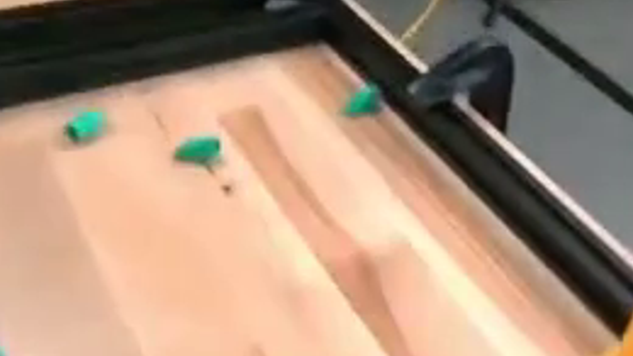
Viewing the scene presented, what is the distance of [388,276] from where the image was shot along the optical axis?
361 millimetres

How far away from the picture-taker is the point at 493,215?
0.40m

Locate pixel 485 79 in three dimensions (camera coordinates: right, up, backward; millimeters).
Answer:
(99, 57, -457)

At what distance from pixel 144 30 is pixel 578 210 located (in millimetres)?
284

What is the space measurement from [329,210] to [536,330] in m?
0.12

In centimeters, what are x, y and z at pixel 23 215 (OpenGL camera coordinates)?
(-13.5, -1.9, -39.5)

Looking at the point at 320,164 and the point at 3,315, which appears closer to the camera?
the point at 3,315

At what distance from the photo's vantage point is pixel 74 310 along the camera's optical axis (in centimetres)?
34.7

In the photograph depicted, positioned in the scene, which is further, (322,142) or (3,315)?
(322,142)

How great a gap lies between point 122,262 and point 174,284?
0.092ft

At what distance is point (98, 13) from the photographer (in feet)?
1.70

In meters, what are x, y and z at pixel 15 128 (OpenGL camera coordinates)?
(-0.155, 0.024, -0.452)

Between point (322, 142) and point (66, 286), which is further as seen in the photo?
point (322, 142)

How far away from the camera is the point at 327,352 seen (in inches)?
12.85

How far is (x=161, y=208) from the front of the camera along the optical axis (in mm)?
399

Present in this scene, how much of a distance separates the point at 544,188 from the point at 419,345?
114 mm

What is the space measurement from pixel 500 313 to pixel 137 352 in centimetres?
15.5

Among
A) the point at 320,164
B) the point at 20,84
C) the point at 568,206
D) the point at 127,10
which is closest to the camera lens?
the point at 568,206

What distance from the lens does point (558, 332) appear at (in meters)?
0.33

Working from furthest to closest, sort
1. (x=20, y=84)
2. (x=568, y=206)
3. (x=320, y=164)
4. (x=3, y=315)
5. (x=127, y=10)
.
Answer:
(x=127, y=10) → (x=20, y=84) → (x=320, y=164) → (x=568, y=206) → (x=3, y=315)

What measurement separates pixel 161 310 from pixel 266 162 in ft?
0.37

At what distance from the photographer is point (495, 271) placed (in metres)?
0.36

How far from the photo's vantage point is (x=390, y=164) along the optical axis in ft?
1.40
